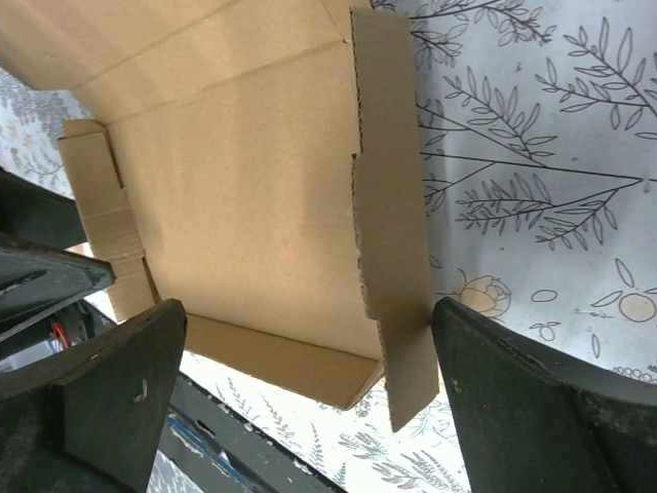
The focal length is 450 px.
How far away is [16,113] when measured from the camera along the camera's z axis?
1.234ft

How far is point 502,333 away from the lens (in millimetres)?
107

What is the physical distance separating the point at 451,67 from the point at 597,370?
10.2 cm

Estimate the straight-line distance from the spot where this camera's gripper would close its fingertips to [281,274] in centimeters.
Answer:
7.6

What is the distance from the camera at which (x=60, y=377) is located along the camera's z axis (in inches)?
3.05

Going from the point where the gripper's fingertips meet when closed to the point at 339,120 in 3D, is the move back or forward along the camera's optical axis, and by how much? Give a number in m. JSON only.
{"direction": "forward", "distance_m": 0.021}

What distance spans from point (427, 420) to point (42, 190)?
277mm

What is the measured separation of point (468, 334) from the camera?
11.6 centimetres

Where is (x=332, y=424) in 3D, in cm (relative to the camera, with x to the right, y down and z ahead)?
(0.2, 9.9, 24.4)

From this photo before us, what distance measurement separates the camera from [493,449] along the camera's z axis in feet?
0.33

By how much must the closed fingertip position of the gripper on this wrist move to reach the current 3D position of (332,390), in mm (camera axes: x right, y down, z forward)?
(8, 42, 40)

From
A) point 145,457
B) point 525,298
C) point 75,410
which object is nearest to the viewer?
point 75,410

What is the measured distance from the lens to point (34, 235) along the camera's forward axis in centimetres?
29.3

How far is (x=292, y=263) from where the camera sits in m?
0.21

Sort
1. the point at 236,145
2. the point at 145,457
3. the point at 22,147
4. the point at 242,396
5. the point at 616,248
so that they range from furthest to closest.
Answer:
the point at 22,147
the point at 242,396
the point at 236,145
the point at 616,248
the point at 145,457

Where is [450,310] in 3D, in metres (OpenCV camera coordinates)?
(0.036, 0.019, 0.132)

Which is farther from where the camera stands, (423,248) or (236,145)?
(236,145)

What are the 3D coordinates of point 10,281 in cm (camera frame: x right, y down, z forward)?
(-17.1, 1.9, 23.0)

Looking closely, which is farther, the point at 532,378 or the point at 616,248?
the point at 616,248

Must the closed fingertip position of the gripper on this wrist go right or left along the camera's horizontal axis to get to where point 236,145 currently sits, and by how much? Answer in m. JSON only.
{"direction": "left", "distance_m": 0.038}

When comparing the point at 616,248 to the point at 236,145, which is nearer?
the point at 616,248

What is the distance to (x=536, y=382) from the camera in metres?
0.08

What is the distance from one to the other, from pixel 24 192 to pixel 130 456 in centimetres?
25.2

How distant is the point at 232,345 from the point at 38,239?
16.5 cm

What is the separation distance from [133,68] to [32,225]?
0.14 metres

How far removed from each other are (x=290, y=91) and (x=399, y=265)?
88mm

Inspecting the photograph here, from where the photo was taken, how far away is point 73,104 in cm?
30.9
